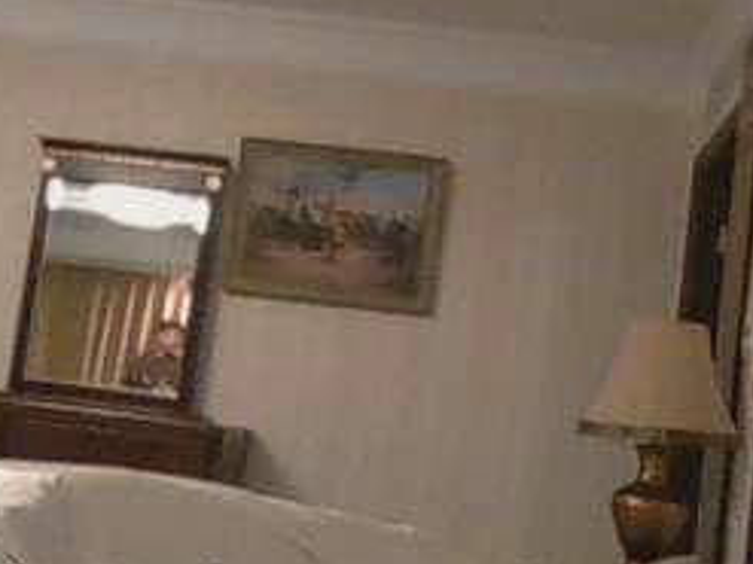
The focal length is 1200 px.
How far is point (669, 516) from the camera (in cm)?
302.8
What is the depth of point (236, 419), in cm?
438.5
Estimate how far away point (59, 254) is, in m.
4.420
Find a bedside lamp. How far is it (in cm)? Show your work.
Position in the image: (660, 400)
Edges: (629, 326), (685, 529)
Apparent size = √((685 - 629)² + (529 - 326)²) = 211 px
Real size ≈ 53.8 cm
Depth = focal length · real size / apparent size = 1200 · 53.8 / 211 = 306.0 cm
